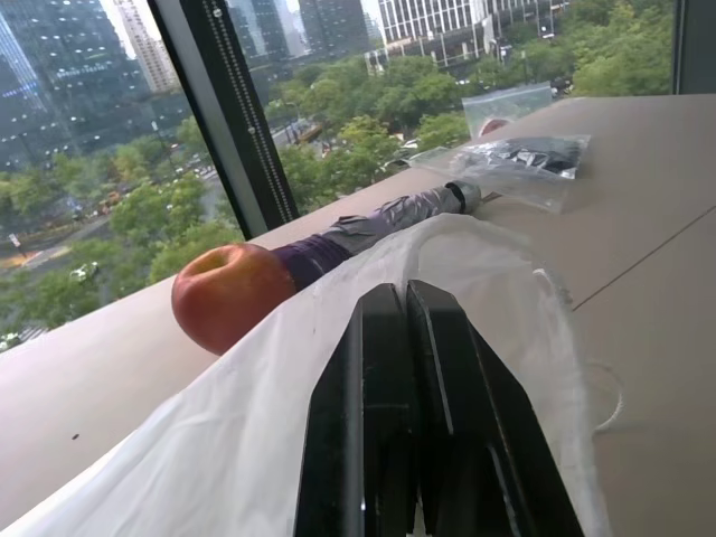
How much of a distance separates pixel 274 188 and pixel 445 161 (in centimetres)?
76.4

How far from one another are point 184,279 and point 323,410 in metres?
0.260

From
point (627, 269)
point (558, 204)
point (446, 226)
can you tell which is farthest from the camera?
point (558, 204)

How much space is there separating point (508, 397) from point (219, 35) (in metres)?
1.269

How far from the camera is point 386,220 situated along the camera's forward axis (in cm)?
38.1

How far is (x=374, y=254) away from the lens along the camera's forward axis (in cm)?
12.8

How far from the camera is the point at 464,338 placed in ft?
0.235

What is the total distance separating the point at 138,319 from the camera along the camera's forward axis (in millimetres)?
451

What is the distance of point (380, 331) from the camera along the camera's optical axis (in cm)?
7.5

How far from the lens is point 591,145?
516mm

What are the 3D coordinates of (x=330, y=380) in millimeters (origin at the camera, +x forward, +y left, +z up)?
(69, 4, -18)

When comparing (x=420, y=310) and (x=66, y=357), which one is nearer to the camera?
(x=420, y=310)

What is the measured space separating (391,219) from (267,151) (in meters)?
0.915

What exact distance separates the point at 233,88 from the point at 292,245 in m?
0.976

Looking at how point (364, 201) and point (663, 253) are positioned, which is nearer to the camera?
point (663, 253)

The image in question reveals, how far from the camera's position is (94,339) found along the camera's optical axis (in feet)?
1.440

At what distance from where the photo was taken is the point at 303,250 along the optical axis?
0.334 meters

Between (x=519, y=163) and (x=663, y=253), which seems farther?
(x=519, y=163)

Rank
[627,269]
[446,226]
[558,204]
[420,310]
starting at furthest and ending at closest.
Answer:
[558,204]
[627,269]
[446,226]
[420,310]

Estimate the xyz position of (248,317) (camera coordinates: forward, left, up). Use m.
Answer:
(0.285, 0.070, -0.031)

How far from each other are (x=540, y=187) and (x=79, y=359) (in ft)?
1.569

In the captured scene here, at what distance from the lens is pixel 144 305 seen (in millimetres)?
473

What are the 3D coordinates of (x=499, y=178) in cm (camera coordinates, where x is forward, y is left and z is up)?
(45.1, -14.4, 9.2)
